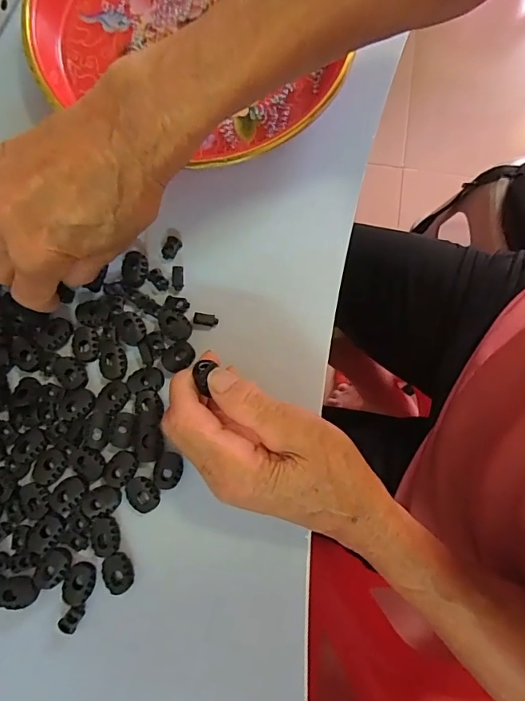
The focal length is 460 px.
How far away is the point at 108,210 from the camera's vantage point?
0.222 meters

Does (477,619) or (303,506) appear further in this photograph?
(477,619)

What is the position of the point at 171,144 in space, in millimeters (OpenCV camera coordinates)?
(-42, -96, 214)

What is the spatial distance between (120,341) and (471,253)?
0.364 m

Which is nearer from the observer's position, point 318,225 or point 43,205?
point 43,205

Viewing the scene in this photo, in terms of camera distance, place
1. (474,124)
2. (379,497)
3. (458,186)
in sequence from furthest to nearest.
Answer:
(458,186) > (474,124) > (379,497)

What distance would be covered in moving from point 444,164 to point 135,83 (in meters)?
1.064

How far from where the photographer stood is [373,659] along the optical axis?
0.579m

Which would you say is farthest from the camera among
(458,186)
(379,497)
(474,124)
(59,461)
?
(458,186)

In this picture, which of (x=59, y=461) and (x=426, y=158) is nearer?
(x=59, y=461)

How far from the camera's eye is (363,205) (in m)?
1.166

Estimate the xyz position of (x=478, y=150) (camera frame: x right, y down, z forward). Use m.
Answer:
(0.500, -0.463, 1.069)

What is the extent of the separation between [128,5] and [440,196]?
38.83 inches

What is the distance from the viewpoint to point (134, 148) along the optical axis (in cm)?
21.3

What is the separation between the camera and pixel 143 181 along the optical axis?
222mm

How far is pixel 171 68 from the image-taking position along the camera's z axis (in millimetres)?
209

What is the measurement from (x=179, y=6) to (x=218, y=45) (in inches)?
6.68

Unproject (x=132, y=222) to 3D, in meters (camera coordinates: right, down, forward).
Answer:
(-0.066, -0.064, 0.232)

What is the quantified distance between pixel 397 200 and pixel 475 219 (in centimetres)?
40.6

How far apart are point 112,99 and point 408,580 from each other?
0.285 m

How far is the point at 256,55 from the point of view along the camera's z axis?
0.684ft

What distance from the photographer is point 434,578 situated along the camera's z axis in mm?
251

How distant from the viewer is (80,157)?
0.696 feet
